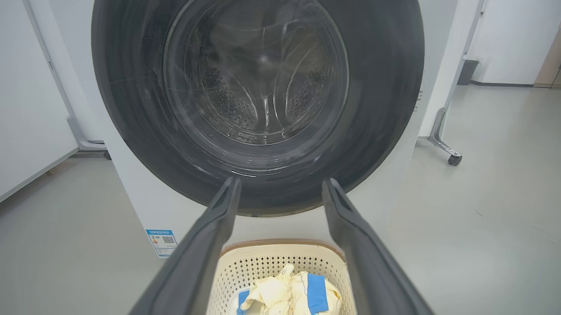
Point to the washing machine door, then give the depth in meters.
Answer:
(131, 109), 0.338 meters

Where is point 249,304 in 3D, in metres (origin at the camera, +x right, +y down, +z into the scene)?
(-0.064, 0.323, 0.451)

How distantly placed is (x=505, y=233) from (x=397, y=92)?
2.436 feet

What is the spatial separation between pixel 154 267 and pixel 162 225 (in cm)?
16.3

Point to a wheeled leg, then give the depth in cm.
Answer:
[444, 148], 105.2 cm

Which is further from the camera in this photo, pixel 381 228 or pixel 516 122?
pixel 516 122

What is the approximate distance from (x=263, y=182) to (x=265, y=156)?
0.187 ft

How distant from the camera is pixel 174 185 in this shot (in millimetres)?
404

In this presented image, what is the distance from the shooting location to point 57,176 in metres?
0.966

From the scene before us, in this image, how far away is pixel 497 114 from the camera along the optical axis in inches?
65.13

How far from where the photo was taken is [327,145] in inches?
15.40

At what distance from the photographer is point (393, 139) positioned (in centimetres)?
34.2

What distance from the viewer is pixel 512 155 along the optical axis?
1086mm

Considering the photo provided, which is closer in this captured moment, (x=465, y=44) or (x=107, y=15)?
(x=107, y=15)

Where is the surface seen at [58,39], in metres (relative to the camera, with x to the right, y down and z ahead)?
(-0.936, -0.480, 0.852)

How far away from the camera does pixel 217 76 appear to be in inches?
15.09

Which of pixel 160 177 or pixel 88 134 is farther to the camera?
pixel 88 134

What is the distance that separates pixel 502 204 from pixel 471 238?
0.280m

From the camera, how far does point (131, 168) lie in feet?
1.381
